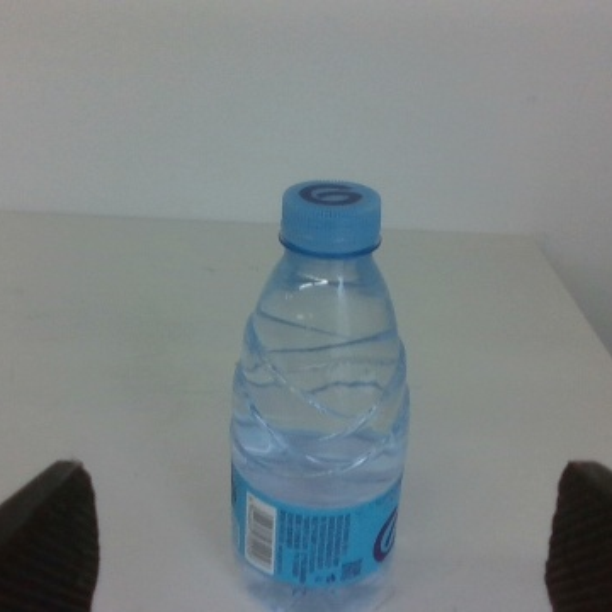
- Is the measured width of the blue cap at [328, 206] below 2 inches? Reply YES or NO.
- YES
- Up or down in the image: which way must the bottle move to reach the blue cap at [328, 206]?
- up
